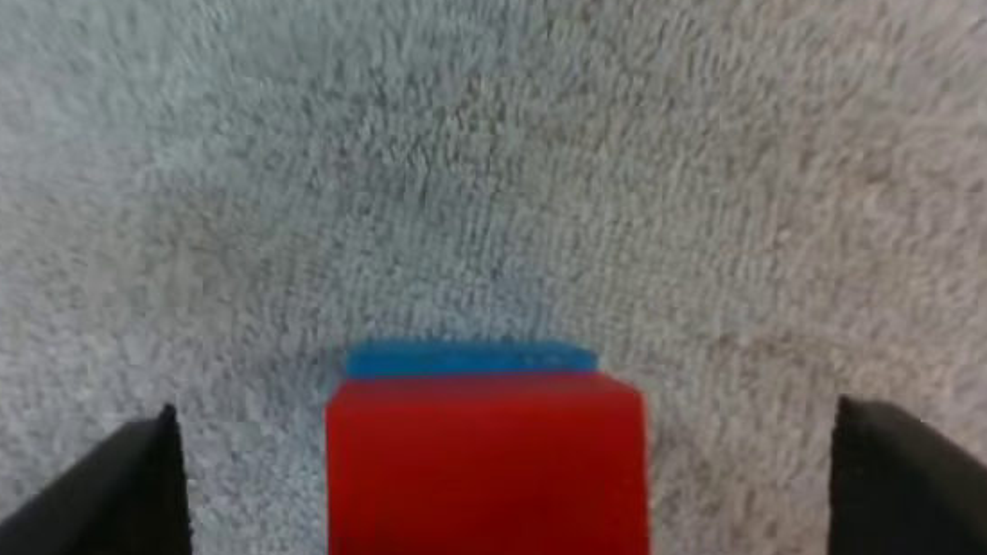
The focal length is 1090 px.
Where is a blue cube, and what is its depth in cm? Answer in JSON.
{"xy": [469, 358], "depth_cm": 17.7}
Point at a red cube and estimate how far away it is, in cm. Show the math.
Pixel: (487, 489)
Endpoints: (329, 483), (645, 483)
Size in pixels = 645 - 329 = 316 px
Real size ~ 3.9 cm
Distance = focal length * real size / size in pixels = 1090 * 3.9 / 316 = 13.5 cm
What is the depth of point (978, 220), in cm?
21.8
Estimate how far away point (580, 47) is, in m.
0.216
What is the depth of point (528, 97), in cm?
21.5
